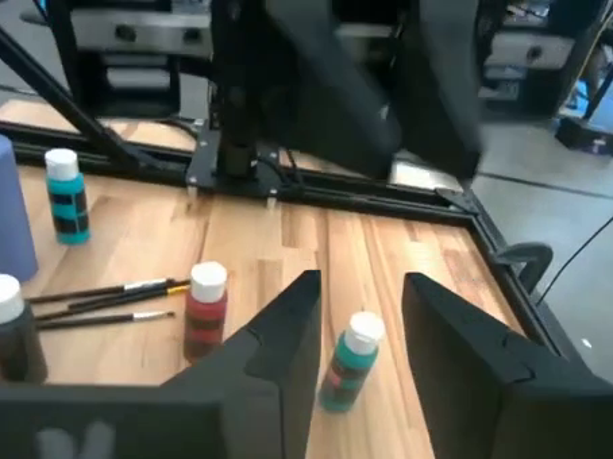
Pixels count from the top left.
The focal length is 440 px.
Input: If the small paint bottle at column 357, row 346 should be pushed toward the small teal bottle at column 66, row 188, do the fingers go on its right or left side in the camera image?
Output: right
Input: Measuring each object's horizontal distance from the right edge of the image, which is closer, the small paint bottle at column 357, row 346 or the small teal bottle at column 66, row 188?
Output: the small paint bottle
